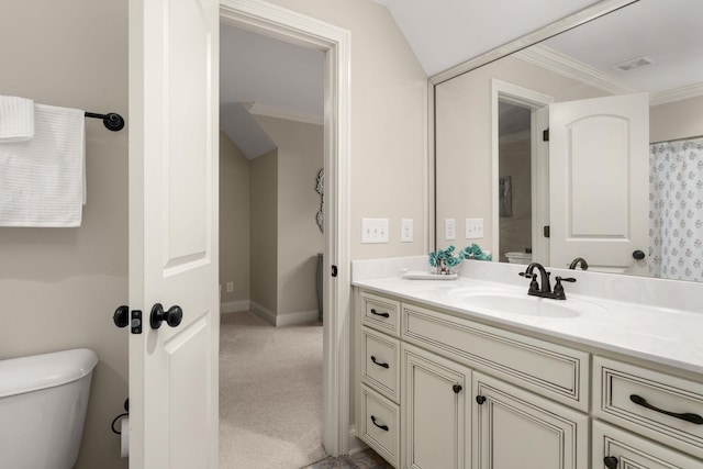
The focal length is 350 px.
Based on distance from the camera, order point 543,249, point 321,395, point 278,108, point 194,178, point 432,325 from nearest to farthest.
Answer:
point 194,178 → point 432,325 → point 543,249 → point 321,395 → point 278,108

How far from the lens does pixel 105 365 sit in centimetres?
127

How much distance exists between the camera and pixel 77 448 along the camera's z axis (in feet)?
3.74

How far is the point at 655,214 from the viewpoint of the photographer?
1282 mm

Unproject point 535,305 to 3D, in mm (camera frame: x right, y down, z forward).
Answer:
(744, 289, 1433)

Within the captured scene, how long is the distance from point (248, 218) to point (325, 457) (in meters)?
3.58

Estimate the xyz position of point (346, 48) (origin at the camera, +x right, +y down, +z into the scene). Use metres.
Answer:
(-0.02, -0.94, 1.79)

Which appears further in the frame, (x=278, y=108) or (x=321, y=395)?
(x=278, y=108)

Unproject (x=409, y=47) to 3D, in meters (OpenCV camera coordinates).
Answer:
(0.33, -1.08, 2.04)

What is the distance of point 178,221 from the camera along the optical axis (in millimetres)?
993

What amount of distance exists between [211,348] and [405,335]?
0.77 m

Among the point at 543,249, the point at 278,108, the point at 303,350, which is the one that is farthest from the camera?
the point at 278,108

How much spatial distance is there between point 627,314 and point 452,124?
4.28ft

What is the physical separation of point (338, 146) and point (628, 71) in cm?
121

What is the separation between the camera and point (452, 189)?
2.05 meters

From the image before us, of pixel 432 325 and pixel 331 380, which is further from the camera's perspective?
pixel 331 380

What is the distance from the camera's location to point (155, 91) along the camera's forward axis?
0.85 m

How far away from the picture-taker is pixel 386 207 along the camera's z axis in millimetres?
1959

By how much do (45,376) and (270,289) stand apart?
326cm

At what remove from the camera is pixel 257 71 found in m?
3.03

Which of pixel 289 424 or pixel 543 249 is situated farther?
pixel 289 424

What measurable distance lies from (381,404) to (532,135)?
1.45 metres

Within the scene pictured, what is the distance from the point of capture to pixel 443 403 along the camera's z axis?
132 centimetres
